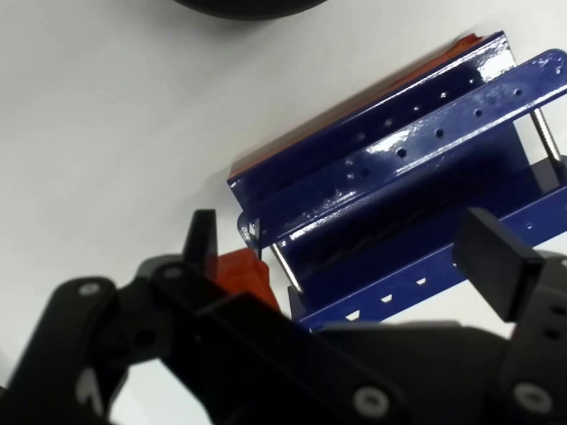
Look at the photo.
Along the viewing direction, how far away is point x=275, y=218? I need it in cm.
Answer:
25.9 centimeters
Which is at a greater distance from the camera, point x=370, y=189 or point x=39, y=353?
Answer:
point x=370, y=189
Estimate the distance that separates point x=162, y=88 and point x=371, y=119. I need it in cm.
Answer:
14.8 centimeters
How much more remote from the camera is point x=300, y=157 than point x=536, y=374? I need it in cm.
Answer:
21.9 centimeters
